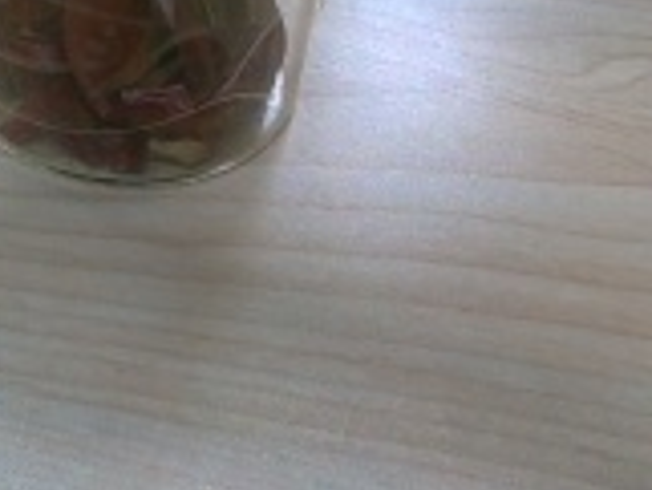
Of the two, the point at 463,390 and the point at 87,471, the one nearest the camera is the point at 87,471.
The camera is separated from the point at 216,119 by 145 mm.
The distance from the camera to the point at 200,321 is 135 mm.
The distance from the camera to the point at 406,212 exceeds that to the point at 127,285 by 22 mm.
